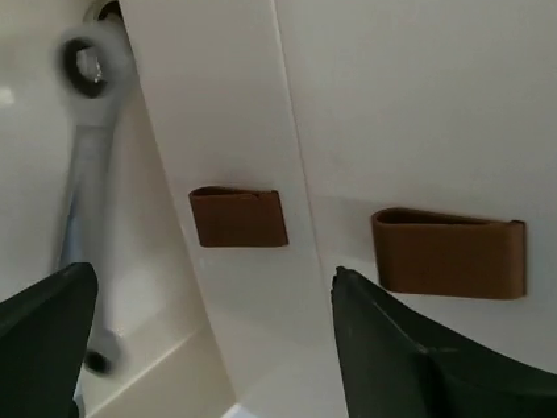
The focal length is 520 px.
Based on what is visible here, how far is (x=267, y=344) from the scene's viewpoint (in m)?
0.225

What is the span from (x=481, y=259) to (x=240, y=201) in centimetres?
8.6

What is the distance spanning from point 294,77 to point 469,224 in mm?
64

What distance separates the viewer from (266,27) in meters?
0.153

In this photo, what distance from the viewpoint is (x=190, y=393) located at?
11.16 inches

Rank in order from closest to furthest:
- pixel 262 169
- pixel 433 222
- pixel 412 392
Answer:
pixel 412 392, pixel 433 222, pixel 262 169

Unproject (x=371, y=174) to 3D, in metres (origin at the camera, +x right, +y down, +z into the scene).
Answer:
(0.026, -0.010, 0.151)

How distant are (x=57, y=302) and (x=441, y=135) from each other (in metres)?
0.101

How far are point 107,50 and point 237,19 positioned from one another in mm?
80

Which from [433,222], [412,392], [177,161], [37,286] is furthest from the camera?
[177,161]

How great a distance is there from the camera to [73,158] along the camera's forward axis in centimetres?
26.2

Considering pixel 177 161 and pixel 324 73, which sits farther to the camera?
pixel 177 161

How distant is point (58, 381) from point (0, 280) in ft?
0.495

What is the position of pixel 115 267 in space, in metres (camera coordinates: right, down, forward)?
(-0.093, 0.033, 0.286)

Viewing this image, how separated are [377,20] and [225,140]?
0.243 ft

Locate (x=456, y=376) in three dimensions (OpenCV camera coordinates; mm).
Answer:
(24, 23, 73)

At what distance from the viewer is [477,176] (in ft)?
0.429

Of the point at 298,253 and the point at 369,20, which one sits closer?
the point at 369,20

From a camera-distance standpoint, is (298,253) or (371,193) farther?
(298,253)

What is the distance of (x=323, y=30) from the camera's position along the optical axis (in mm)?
141

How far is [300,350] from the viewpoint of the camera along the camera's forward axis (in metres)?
0.210

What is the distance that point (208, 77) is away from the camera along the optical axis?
0.585ft

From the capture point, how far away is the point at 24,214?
24.5 cm
